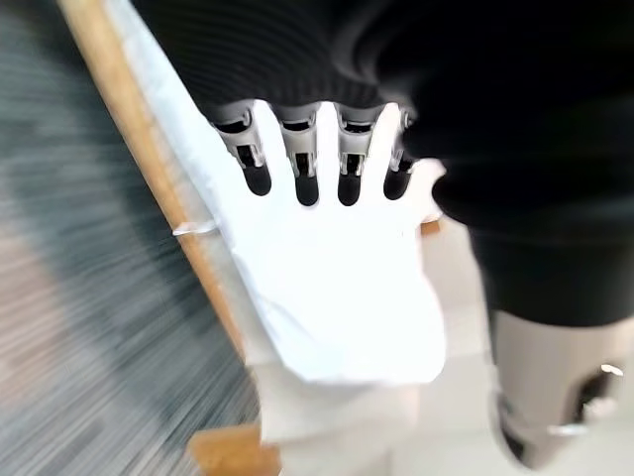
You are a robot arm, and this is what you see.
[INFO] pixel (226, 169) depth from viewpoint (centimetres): 44.2
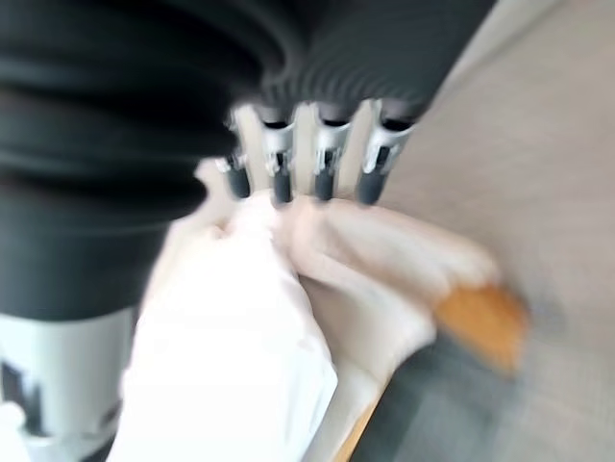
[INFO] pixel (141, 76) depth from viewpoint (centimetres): 4.9
